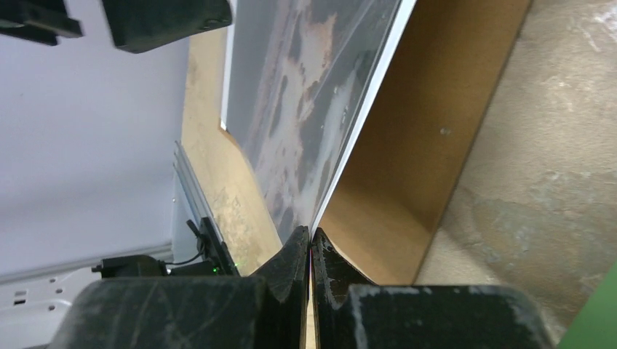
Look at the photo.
Question: Depth estimate for the surface at (498, 238), please. [cm] Number only.
Answer: 13.4

Question: Give an estimate of the distance between the surface at (168, 17) and the surface at (470, 211). [cm] Number only.
Answer: 19.3

Question: please estimate depth for the surface at (155, 14)
[cm] Number only.
Answer: 18.1

Question: I need to know which is nearer the camera, the surface at (466, 266) or the surface at (168, 17).
Answer: surface at (466, 266)

Question: Need to know the nearer one: the surface at (34, 331) or the surface at (470, 211).
Answer: surface at (470, 211)

Question: Let me check the distance from the surface at (595, 274) to the surface at (34, 331). [cm] Number only.
Answer: 43.0

Question: Is the surface at (595, 274) out past 20 cm from the camera? Write 1 for yes and 0 for no.
Answer: 0

Question: how far between the surface at (498, 238) and the surface at (155, 14)
[cm] Number only.
Answer: 21.4

